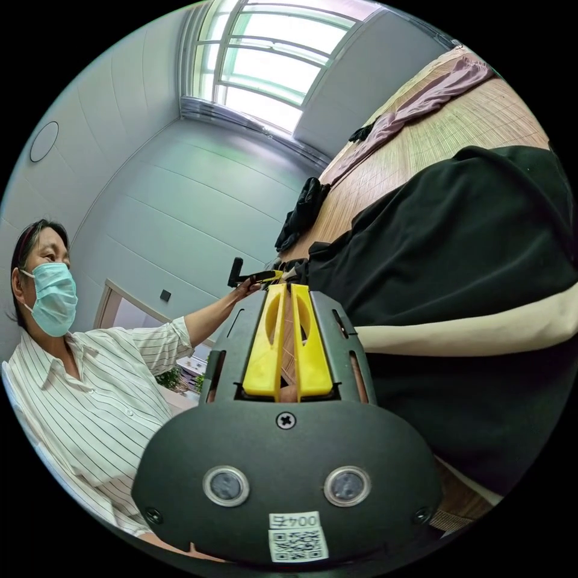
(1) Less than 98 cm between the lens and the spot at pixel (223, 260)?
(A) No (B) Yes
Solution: A
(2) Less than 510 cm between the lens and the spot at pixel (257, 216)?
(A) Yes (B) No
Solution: A
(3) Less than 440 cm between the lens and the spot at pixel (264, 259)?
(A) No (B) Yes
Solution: B
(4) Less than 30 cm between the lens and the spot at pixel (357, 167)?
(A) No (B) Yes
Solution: A
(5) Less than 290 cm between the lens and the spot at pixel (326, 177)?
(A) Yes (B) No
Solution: A
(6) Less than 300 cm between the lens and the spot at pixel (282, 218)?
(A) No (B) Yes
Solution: B
